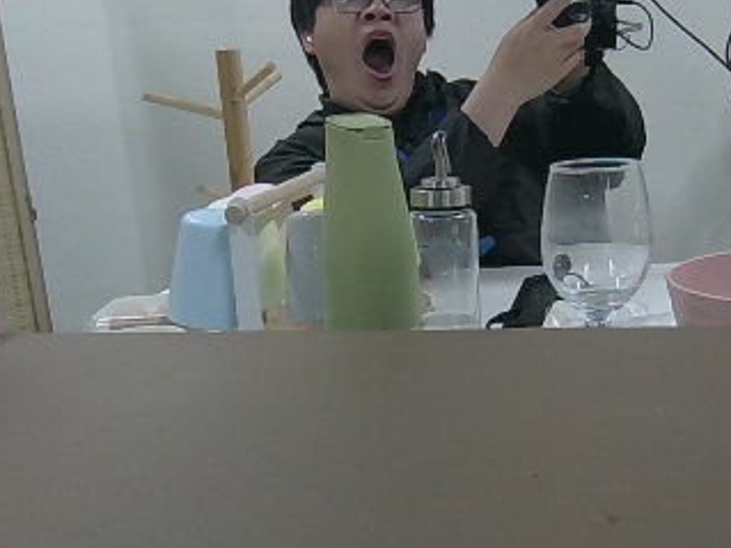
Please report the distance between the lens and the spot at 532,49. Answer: Approx. 128.4 centimetres.
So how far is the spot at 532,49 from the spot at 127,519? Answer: Approx. 97.0 centimetres.
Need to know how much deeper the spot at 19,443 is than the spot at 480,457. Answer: Approx. 7.8 centimetres.
